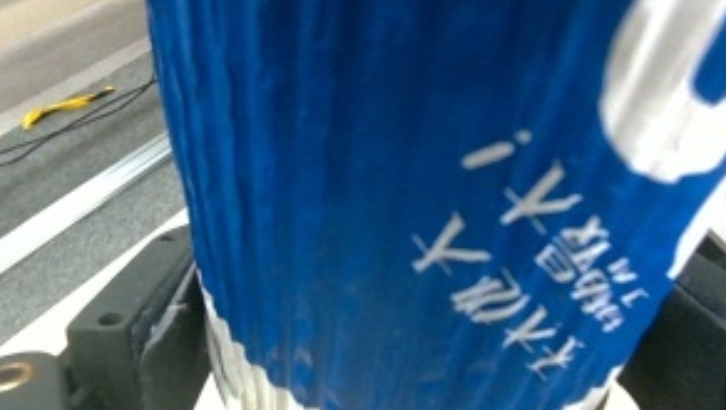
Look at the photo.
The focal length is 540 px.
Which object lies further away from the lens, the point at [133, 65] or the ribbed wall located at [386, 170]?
point at [133, 65]
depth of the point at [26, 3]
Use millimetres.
1531
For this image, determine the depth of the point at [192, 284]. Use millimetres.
80
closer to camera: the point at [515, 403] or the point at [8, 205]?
point at [515, 403]
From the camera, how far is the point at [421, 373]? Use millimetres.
59
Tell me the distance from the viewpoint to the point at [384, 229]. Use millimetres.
49
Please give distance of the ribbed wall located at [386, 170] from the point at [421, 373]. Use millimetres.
26
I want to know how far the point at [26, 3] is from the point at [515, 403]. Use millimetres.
1866
